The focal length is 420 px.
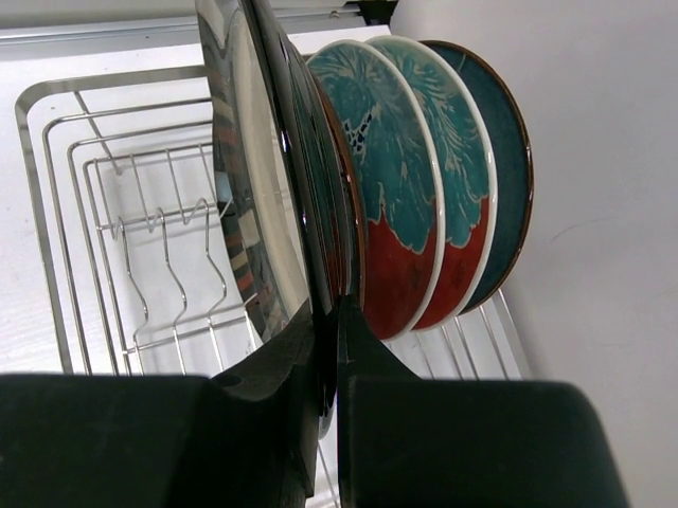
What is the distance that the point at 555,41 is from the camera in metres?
0.332

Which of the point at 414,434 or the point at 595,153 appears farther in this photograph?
the point at 595,153

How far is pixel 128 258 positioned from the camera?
37.2 centimetres

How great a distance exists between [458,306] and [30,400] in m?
0.252

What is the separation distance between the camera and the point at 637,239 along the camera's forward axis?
0.307 metres

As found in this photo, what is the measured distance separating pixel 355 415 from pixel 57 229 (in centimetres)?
41.1

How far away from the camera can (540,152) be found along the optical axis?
0.373 metres

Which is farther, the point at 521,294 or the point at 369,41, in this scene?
the point at 521,294

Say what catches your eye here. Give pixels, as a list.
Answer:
- dish rack [46,212]

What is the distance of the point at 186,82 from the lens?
42.9cm

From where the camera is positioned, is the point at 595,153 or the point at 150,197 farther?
the point at 150,197

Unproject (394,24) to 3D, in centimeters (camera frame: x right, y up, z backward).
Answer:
(6.2, 30.3, -55.2)

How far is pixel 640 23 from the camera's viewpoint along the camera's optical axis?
0.270 metres

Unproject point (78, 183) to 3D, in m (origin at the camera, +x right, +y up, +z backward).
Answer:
(-0.248, 0.062, -0.378)

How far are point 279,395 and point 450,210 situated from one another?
21.7 cm

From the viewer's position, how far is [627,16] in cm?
27.6

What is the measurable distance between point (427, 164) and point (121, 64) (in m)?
0.363

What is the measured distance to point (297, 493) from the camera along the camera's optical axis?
0.078 metres
